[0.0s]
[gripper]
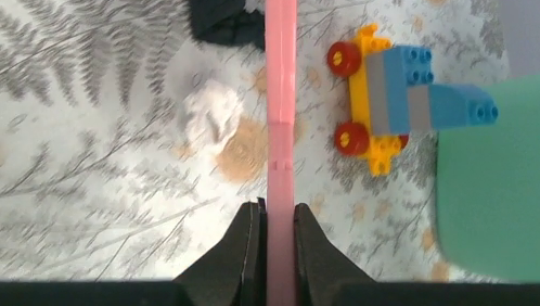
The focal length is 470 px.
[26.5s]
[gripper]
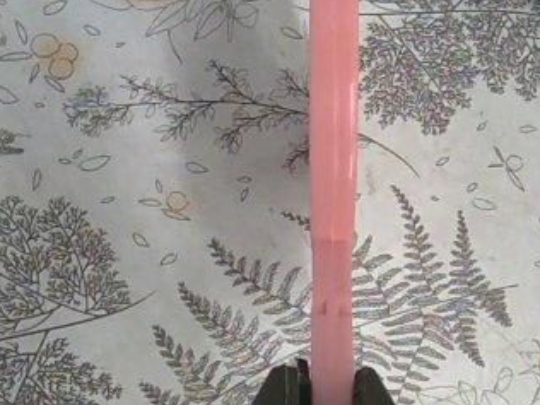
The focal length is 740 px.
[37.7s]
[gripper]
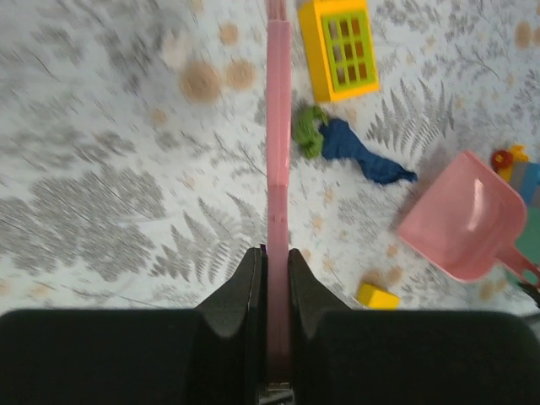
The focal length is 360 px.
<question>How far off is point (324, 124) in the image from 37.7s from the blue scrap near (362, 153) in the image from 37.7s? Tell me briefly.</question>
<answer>55 millimeters</answer>
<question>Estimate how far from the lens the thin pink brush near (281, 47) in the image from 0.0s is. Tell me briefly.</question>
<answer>Around 149 millimeters.</answer>
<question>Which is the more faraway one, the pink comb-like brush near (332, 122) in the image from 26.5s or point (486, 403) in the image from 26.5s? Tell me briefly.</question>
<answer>Point (486, 403) in the image from 26.5s is the farther one.</answer>
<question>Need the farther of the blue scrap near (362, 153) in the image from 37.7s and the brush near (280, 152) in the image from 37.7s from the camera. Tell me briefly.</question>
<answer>The blue scrap is deeper.</answer>
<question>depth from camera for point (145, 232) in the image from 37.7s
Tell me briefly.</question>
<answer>I'd say 347 millimeters.</answer>
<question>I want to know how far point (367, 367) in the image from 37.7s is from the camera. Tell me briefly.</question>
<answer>Around 31 millimeters.</answer>
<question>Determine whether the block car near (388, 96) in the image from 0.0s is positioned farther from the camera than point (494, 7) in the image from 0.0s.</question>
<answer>no</answer>
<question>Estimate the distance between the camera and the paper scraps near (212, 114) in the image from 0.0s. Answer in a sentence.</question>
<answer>The camera is 308 millimeters from the paper scraps near (212, 114) in the image from 0.0s.</answer>
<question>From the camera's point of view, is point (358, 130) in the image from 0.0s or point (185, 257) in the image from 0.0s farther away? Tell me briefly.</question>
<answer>Point (358, 130) in the image from 0.0s, by depth.</answer>
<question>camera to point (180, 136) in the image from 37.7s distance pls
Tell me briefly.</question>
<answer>It's 345 millimeters away.</answer>
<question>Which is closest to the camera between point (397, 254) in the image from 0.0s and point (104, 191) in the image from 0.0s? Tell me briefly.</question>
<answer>Point (104, 191) in the image from 0.0s is closest.</answer>
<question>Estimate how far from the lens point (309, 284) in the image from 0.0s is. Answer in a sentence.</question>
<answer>The camera is 80 millimeters from point (309, 284) in the image from 0.0s.</answer>
